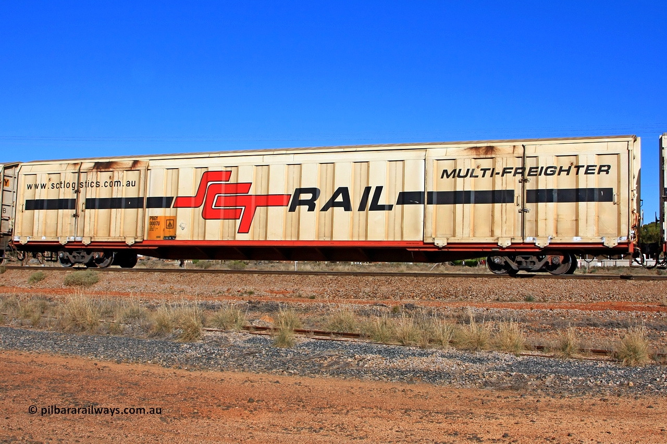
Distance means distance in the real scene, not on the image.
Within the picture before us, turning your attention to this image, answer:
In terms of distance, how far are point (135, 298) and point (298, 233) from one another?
4667 mm

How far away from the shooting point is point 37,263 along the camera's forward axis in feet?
102

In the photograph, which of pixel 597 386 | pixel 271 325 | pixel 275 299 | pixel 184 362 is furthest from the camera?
pixel 275 299

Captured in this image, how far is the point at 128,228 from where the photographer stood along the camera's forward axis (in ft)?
52.2

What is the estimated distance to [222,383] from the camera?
588 centimetres

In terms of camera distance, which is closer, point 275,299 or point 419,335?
point 419,335

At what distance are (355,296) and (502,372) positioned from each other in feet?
24.5

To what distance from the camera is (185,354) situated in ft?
23.9

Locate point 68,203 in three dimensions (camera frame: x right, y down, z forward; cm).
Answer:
(-870, -62, 1658)

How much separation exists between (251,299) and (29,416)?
28.1 ft

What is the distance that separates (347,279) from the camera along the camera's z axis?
1459 cm

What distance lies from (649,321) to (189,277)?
484 inches

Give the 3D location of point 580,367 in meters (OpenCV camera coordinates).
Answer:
(3.21, 1.90, 6.56)

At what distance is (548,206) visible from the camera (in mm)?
13062

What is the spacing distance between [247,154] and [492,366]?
413 inches

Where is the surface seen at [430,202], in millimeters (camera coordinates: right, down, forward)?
(2628, -538, 13727)

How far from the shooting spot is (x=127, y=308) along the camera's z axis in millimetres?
10359

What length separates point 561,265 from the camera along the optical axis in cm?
1389

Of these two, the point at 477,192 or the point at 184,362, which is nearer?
the point at 184,362

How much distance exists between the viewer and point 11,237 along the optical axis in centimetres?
1741

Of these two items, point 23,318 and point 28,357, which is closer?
point 28,357

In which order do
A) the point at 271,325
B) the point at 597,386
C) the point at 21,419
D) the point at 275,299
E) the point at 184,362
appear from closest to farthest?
1. the point at 21,419
2. the point at 597,386
3. the point at 184,362
4. the point at 271,325
5. the point at 275,299

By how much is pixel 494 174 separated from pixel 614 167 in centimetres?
290
